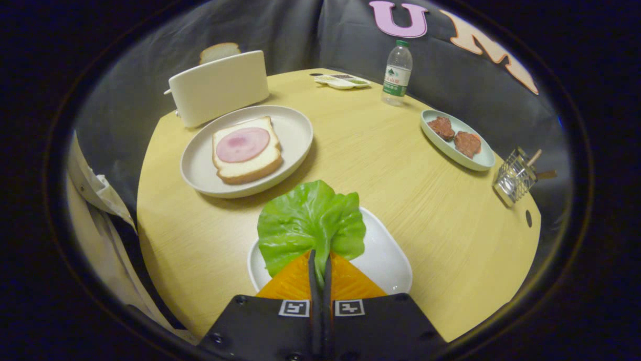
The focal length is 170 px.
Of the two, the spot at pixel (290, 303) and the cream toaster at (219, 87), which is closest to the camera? spot at pixel (290, 303)
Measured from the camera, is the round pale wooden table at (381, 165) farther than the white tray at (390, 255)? Yes
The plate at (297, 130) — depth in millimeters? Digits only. 265
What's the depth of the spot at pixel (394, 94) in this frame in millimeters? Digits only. 355
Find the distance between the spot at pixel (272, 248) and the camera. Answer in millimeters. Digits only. 141
